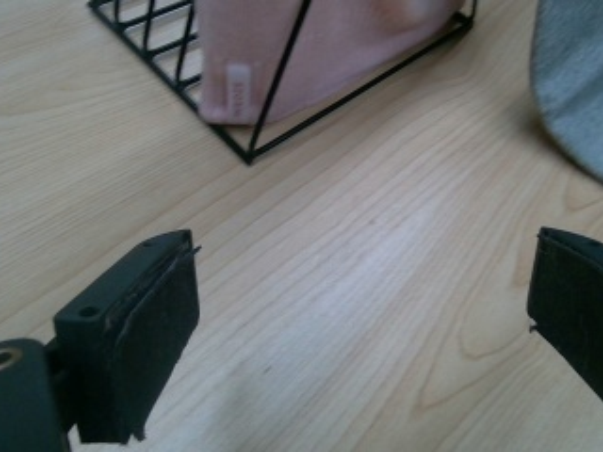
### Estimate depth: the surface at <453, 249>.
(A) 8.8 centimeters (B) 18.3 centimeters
B

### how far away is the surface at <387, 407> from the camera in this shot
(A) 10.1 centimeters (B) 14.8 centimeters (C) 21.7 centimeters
B

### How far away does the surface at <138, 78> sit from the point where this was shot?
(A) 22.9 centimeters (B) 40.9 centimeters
A

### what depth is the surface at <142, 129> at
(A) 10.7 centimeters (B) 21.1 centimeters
B

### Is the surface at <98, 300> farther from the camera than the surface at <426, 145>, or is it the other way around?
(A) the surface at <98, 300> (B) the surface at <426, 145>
B

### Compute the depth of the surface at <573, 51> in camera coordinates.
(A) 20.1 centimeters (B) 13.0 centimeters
A

